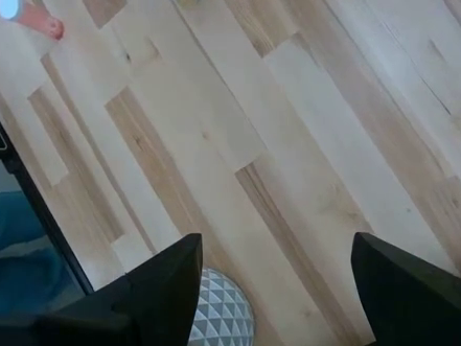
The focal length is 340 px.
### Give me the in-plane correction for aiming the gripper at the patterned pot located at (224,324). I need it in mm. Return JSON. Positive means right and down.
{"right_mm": -31, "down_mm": 153}

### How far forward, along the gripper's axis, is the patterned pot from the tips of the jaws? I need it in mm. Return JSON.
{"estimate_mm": 135}

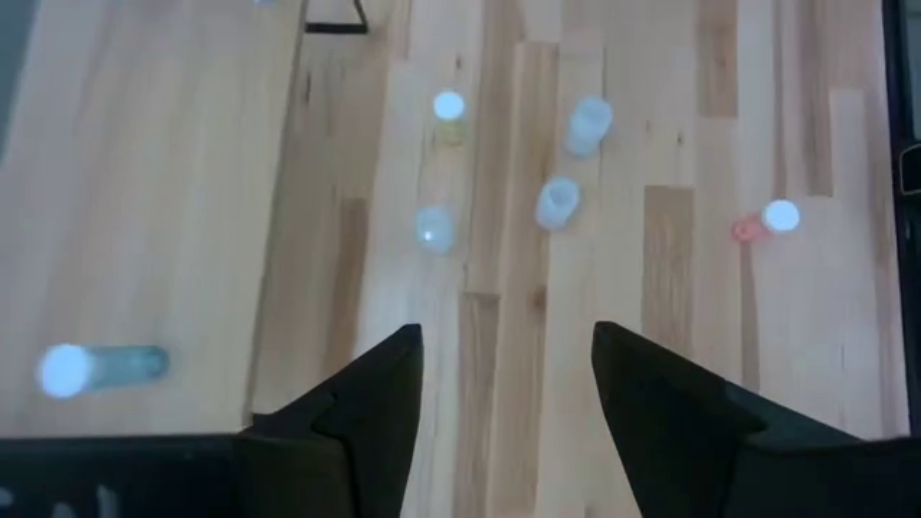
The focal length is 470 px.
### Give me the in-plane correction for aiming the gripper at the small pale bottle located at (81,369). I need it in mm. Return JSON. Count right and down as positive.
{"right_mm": -208, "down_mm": 76}

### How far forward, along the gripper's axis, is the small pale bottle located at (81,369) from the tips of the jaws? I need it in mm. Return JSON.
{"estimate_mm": 108}

